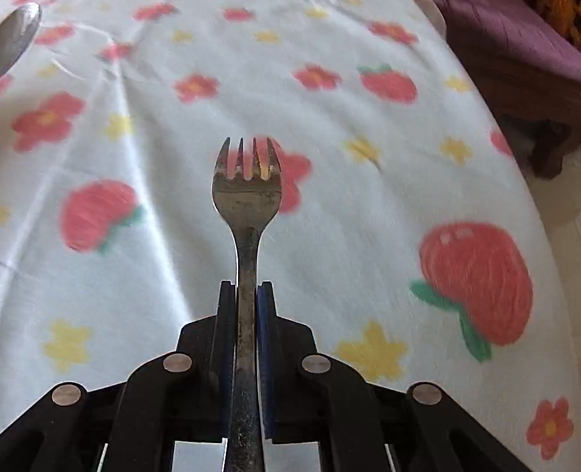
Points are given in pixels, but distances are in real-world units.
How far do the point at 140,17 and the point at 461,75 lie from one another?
0.34 m

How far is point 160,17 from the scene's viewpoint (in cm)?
31.2

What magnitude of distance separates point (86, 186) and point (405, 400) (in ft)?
0.66

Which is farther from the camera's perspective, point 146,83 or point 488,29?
point 488,29

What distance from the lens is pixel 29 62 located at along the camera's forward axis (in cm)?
26.5

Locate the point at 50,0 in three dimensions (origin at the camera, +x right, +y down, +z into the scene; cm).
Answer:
(-36.4, -36.5, 37.0)

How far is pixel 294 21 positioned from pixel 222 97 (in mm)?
148

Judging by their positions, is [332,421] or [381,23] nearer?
[332,421]

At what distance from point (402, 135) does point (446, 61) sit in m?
0.15

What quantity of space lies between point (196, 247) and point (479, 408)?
16.4 centimetres

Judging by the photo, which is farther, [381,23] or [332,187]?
[381,23]

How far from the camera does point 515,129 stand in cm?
98.4

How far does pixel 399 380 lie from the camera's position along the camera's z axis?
0.15m

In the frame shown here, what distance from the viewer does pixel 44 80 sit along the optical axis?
0.25 meters

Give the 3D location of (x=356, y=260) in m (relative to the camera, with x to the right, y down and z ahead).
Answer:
(0.033, 0.012, 0.178)

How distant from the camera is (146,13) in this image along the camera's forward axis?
1.051 feet

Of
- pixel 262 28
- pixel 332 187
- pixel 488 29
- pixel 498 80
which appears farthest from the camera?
pixel 498 80

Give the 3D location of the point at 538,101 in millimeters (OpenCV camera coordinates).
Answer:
(664, -325, 720)

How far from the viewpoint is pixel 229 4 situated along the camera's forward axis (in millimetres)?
333

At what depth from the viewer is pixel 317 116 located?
233mm

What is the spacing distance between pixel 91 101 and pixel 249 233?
0.20 m

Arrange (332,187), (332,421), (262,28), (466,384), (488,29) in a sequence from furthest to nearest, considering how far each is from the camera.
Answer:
1. (488,29)
2. (262,28)
3. (332,187)
4. (466,384)
5. (332,421)

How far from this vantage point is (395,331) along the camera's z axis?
0.524 feet
